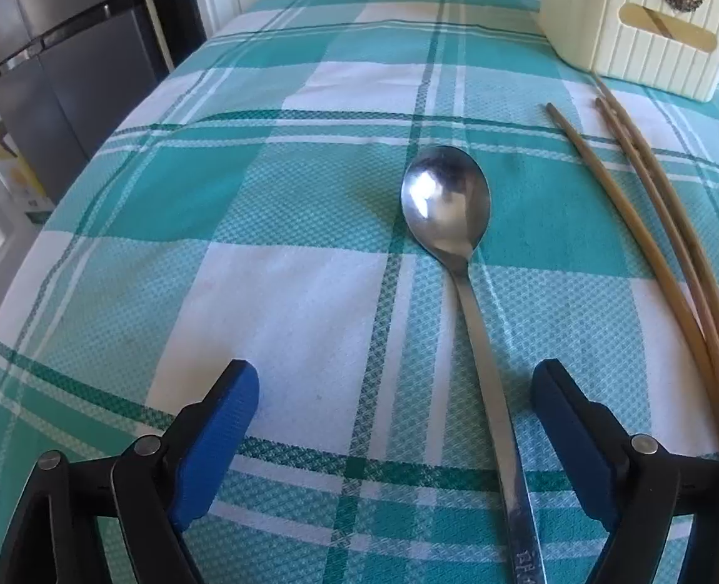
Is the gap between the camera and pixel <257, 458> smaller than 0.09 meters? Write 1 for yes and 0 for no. 0
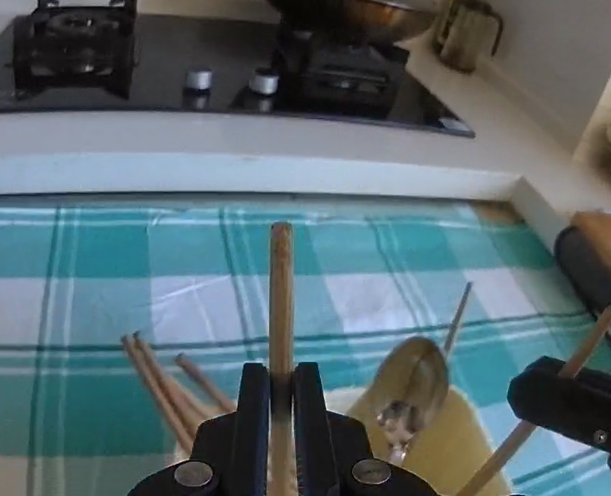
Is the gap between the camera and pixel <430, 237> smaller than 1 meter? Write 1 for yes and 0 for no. 1
